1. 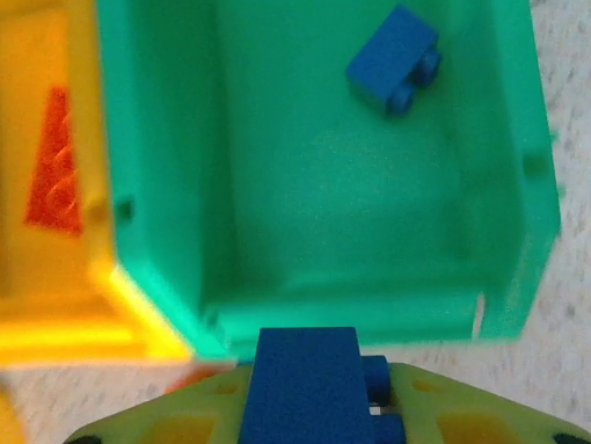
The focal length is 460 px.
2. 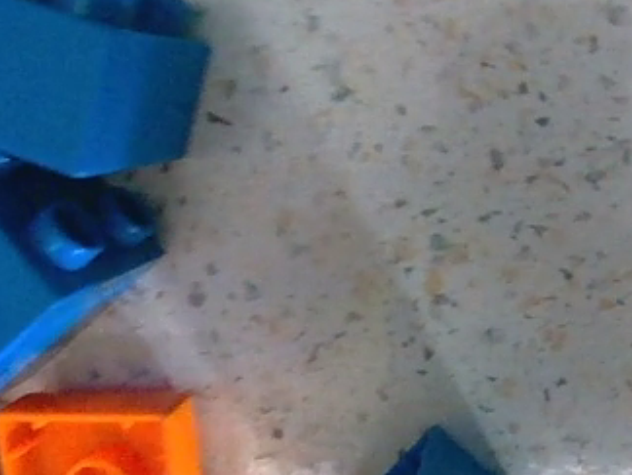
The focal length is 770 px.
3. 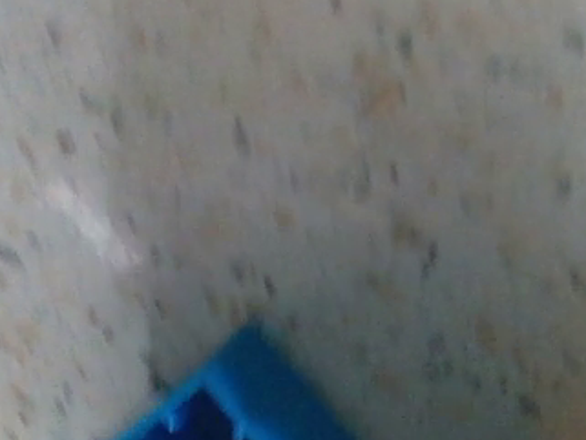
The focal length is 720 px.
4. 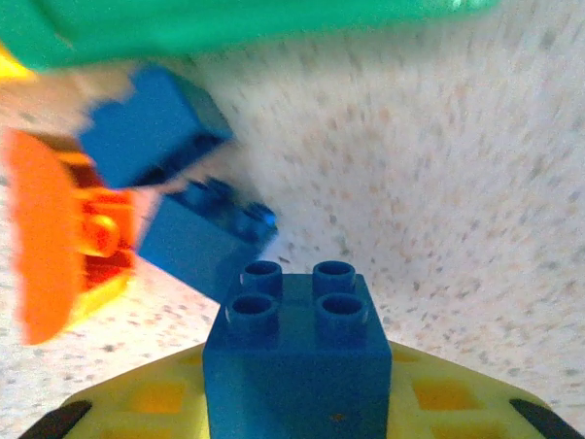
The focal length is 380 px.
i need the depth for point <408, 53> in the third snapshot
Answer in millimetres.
It's roughly 89 millimetres from the lens.
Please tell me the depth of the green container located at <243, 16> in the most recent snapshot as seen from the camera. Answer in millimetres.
Roughly 87 millimetres.
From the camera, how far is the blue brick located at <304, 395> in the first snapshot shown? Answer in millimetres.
Roughly 72 millimetres from the viewpoint.
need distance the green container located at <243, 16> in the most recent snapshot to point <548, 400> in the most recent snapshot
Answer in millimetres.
152 millimetres
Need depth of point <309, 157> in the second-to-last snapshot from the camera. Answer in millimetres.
The camera is 93 millimetres from point <309, 157> in the second-to-last snapshot.
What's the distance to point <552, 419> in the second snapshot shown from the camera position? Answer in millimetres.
121 millimetres or so.
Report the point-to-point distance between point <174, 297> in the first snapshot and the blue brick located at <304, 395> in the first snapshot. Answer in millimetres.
approx 84 millimetres
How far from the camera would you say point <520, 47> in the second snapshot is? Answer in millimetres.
Depth: 112 millimetres.
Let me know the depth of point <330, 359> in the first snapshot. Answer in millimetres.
81 millimetres or so.
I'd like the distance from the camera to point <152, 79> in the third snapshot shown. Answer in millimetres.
96 millimetres, roughly.
